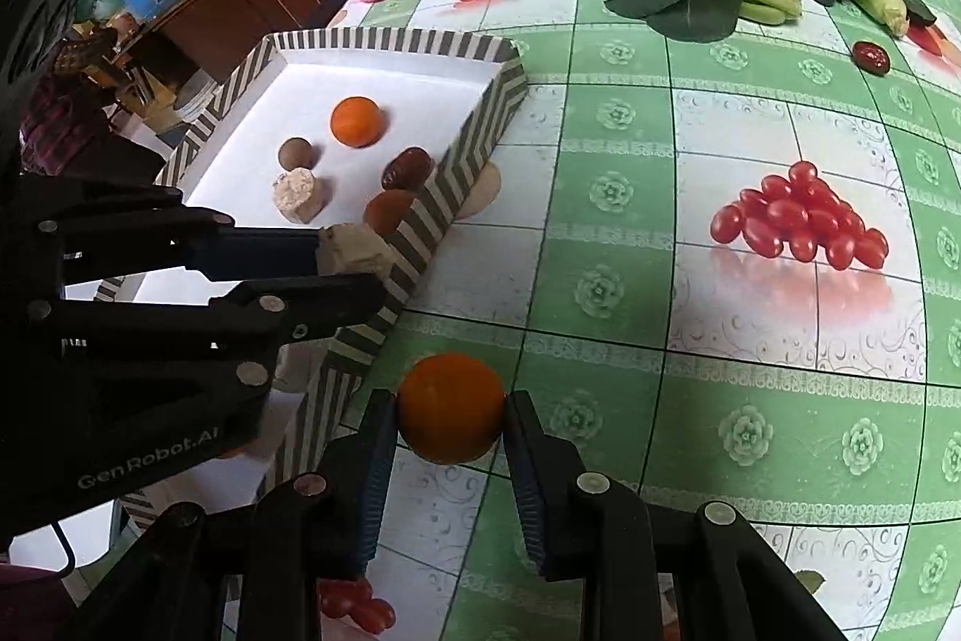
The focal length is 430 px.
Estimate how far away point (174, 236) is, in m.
0.120
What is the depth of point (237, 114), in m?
0.299
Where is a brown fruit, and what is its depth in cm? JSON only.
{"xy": [386, 208], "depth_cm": 19.3}
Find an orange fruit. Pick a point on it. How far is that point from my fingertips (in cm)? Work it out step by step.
Where the fingertips would meet: pixel (450, 410), depth ≈ 12.9 cm
Orange fruit: pixel (453, 398), depth ≈ 10.9 cm
Ahead = object depth - fingertip depth = 10.9 - 12.9 = -2.0 cm
Right of the fingertips ≈ 0.1 cm
Down from the fingertips ≈ -0.9 cm
Straight-line distance = sqrt(ahead^2 + right^2 + down^2) = sqrt((-2.0)^2 + 0.1^2 + (-0.9)^2) = 2.2 cm
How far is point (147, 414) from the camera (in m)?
0.063
